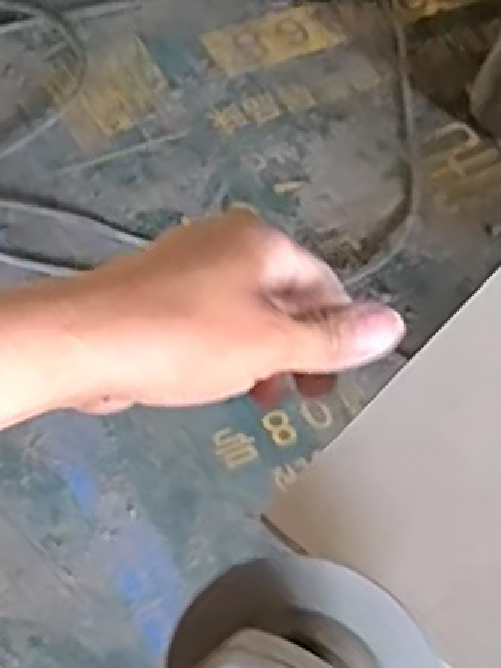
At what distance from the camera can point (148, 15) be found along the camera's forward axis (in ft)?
3.438

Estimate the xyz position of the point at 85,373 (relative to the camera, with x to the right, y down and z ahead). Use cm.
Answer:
(-5.5, 1.3, 31.8)

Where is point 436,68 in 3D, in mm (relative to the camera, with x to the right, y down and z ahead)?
(187, -265, 1064)

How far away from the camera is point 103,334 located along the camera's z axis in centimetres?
31.9

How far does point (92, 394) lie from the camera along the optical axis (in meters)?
0.336

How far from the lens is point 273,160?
0.961 m

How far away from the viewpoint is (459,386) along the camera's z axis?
40.3cm

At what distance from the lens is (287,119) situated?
3.276 feet

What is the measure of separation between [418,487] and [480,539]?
3.0 cm

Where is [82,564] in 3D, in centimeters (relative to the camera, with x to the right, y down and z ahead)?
(-12.6, 17.4, 69.5)

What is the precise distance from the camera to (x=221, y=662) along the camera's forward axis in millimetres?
273

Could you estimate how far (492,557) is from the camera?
366 mm

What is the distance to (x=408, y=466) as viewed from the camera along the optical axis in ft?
1.234
